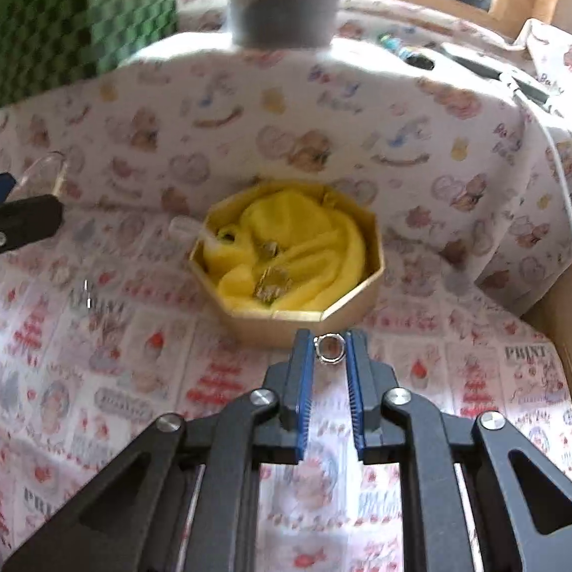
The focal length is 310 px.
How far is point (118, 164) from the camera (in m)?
0.21
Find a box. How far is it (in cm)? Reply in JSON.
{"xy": [260, 329], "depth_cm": 16.5}
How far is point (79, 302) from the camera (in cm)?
17.9
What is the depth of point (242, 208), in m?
0.23
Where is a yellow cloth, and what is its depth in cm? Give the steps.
Position in the image: (321, 245)
Edges: (203, 249), (365, 249)
Size in the image = 365 - 203 = 162 px
Physical size ≈ 10.3 cm
Depth = focal length * physical size / size in the image = 310 * 10.3 / 162 = 19.7 cm
